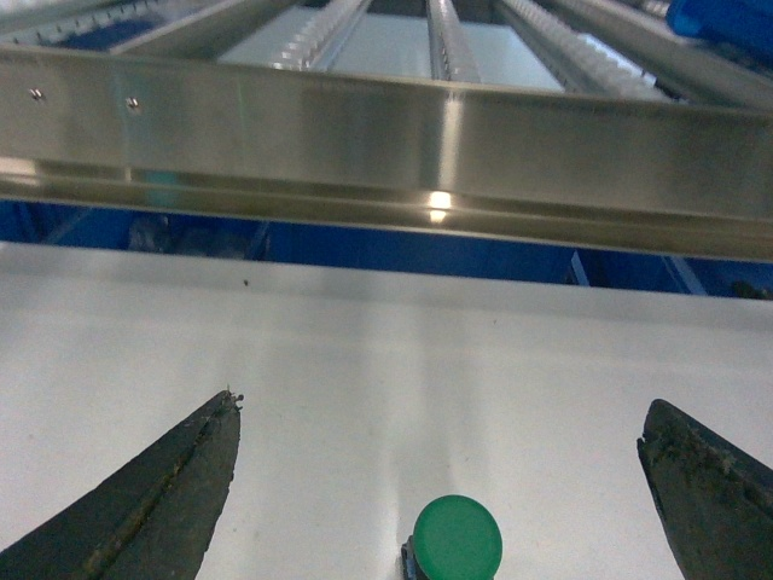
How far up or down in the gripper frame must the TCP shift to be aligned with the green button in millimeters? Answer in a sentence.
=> In the gripper frame, the vertical correction needed to align with the green button is 116 millimeters down.
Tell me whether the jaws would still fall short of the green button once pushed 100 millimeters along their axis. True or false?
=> false
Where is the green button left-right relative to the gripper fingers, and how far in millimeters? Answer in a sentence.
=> The lateral move that lines the hand up with the green button is 16 millimeters to the right.
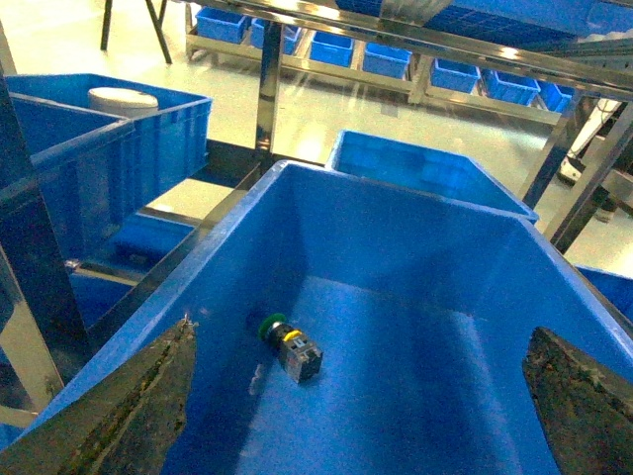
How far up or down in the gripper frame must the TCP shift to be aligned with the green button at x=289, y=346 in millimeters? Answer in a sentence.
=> In the gripper frame, the vertical correction needed to align with the green button at x=289, y=346 is 237 millimeters down.
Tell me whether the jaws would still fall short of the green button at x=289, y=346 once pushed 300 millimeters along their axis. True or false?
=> false
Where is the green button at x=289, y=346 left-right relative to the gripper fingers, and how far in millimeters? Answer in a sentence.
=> The lateral move that lines the hand up with the green button at x=289, y=346 is 50 millimeters to the left.
